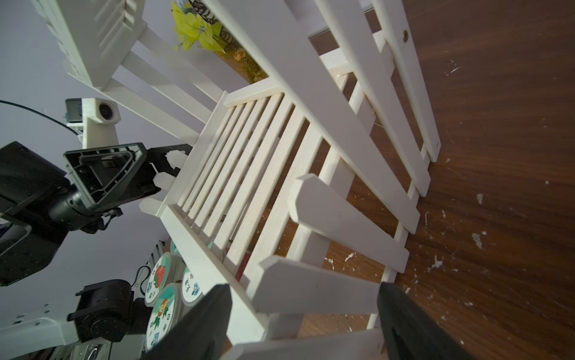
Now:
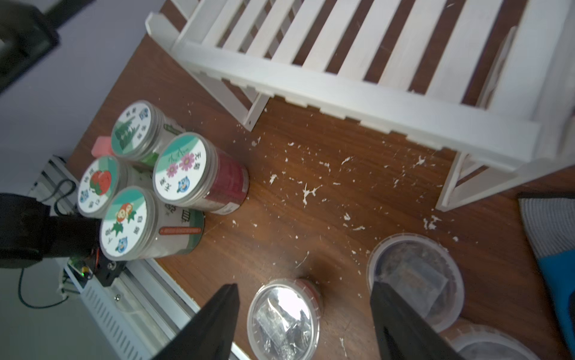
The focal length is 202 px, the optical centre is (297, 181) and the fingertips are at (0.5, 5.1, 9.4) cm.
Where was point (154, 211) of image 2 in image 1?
[176, 311]
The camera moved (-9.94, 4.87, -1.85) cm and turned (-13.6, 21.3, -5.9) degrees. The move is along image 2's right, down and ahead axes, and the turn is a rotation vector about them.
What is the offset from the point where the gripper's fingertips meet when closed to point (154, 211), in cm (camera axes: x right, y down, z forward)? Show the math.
Match in image 1: (176, 311)
Lens distortion: small
Corrected for the turn = (176, 311) rotated by (13.6, -21.3, 5.9) degrees = (51, 265)
Disparity in x = 51 - 154 = -103 px
Pixels from centre = 51 - 297 = -246 px
Depth = (focal length * move right - pixels from centre * move ahead) / disparity = (202 * (-9.94) - (-246) * (-1.85)) / (-103) = (-2007.88 - 455.1) / (-103) = -2462.98 / (-103) = 23.9 cm
Right of the camera ≈ -17.0 cm
Down from the camera ≈ 3.4 cm
Offset = (right, down, depth) - fingertips = (-17.0, 3.4, 23.9) - (0.5, 5.1, 9.4) = (-17.5, -1.7, 14.5) cm
Between the fingers? no
